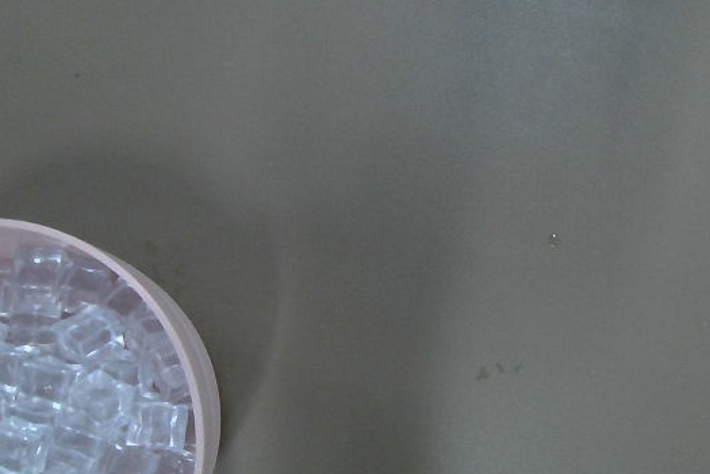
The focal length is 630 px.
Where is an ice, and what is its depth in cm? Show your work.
Pixel: (158, 423)
Opposite edges: (130, 421), (185, 428)
Apparent span = √((185 − 130)² + (428 − 421)²) = 55 px
Actual span ≈ 2.7 cm
Depth = focal length × actual span / apparent span = 630 × 2.7 / 55 = 30.9 cm
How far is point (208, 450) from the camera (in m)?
0.292
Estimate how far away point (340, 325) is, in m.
0.367
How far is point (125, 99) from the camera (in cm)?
37.7
